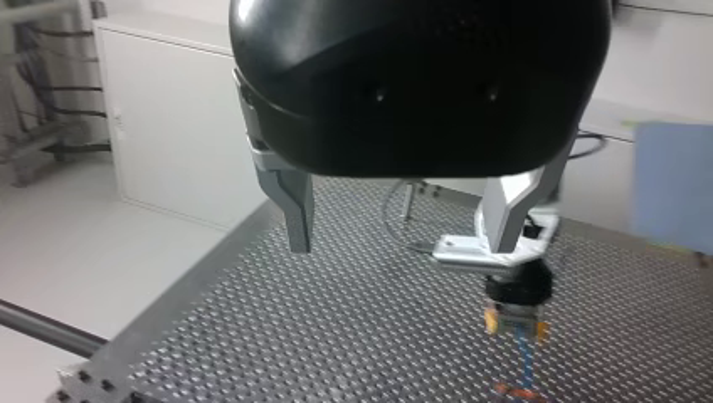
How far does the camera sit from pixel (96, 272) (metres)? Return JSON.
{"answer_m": 1.736}
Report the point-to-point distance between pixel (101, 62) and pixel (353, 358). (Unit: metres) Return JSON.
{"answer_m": 1.590}
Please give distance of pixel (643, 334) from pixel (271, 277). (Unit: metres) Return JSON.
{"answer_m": 0.549}
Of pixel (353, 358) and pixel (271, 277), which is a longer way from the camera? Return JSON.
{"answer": "pixel (271, 277)"}
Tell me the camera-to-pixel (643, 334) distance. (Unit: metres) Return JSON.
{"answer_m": 0.745}
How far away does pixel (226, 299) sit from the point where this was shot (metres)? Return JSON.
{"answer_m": 0.707}
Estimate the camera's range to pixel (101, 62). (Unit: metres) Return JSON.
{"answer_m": 1.760}
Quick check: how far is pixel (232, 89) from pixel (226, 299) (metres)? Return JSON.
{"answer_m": 1.091}
